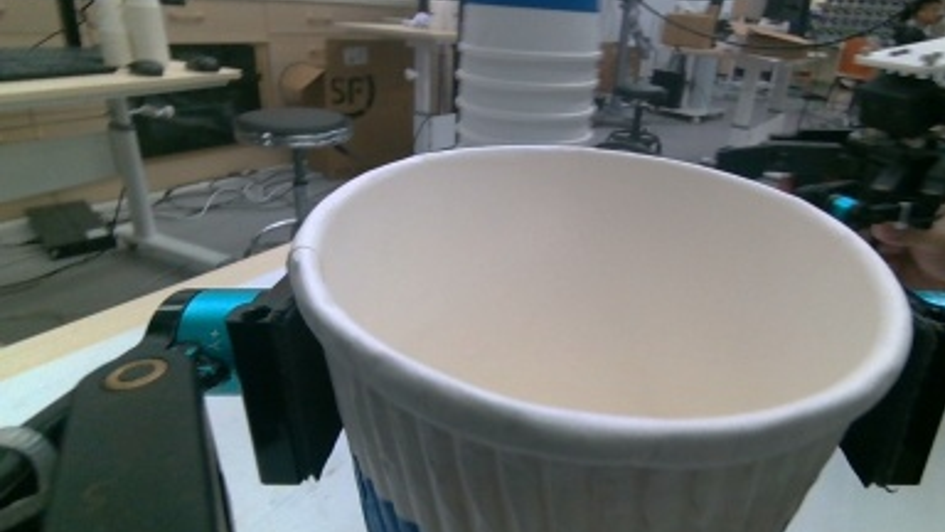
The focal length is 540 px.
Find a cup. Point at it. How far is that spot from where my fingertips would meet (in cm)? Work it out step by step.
Where the fingertips would meet: at (567, 278), depth ~ 11.4 cm
Cup: at (611, 360), depth ~ 10.4 cm
Ahead = object depth - fingertip depth = 10.4 - 11.4 = -1.0 cm
Right of the fingertips ~ 0.8 cm
Down from the fingertips ~ 1.5 cm
Distance = sqrt(ahead**2 + right**2 + down**2) = sqrt((-1.0)**2 + 0.8**2 + 1.5**2) = 2.0 cm
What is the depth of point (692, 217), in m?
0.10
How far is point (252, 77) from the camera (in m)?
2.55
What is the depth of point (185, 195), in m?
2.31
